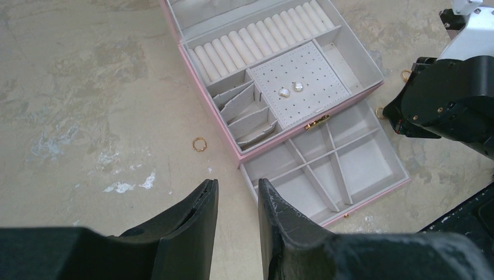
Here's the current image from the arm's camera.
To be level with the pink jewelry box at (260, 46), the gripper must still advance 252 mm.
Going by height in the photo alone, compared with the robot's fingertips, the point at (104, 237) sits lower.
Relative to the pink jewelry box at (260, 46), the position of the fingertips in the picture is lower.
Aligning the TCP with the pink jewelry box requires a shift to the right.
